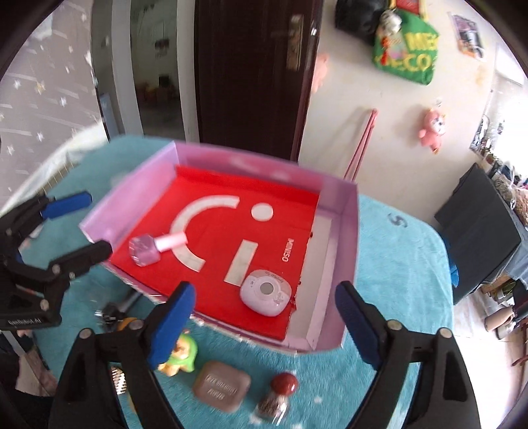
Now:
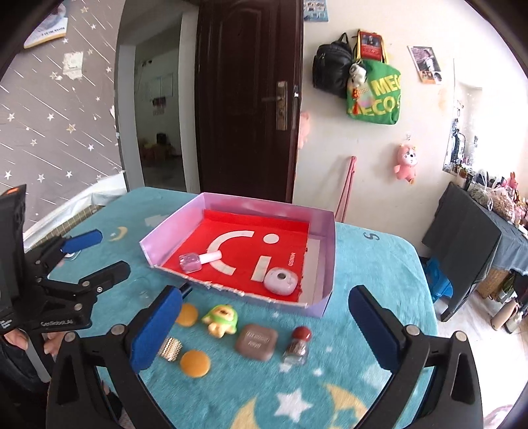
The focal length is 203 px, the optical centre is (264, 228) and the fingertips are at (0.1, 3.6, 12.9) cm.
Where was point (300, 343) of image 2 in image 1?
[279, 399]
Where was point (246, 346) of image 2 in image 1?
[205, 394]
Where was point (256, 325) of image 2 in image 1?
[222, 362]
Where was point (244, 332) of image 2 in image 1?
[204, 372]
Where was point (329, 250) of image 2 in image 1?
[345, 240]
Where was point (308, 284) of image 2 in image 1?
[306, 297]
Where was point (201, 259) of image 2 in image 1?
[160, 245]
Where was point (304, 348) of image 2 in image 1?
[284, 404]
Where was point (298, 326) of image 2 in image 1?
[281, 370]
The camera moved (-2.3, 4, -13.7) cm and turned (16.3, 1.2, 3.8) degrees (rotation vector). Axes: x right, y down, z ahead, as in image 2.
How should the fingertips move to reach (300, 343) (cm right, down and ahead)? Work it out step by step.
In image 1: (279, 399)
Lens distortion: too large to triangulate
Depth ≈ 21.8 cm
Right of the camera ≈ 4.4 cm
Down from the camera ≈ 14.0 cm
Offset = (right, down, depth) - fingertips = (4.4, 14.0, 21.8) - (0.1, 3.6, 12.9) = (4.3, 10.4, 8.9) cm
Would the fingertips close on that exact spot? no
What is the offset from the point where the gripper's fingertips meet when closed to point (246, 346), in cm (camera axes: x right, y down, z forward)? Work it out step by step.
In image 1: (205, 394)
Lens distortion: too large to triangulate
Depth ≈ 22.2 cm
Right of the camera ≈ -2.3 cm
Down from the camera ≈ 14.7 cm
Offset = (right, down, depth) - fingertips = (-2.3, 14.7, 22.2) - (0.1, 3.6, 12.9) = (-2.4, 11.1, 9.3) cm
Would the fingertips close on that exact spot? no
